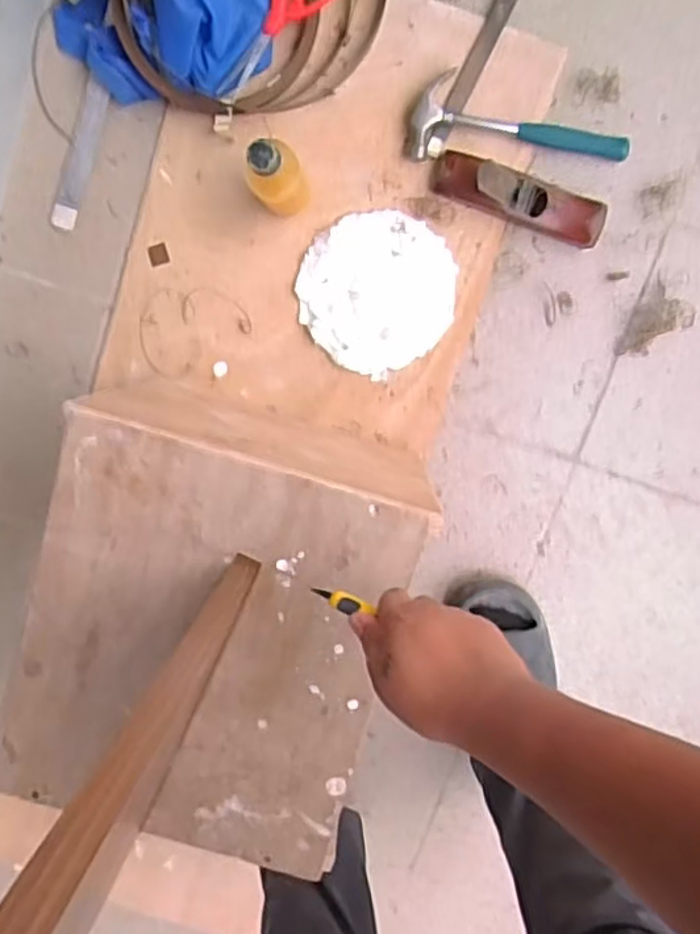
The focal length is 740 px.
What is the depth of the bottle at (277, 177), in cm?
77.3
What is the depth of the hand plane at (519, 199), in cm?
83.4
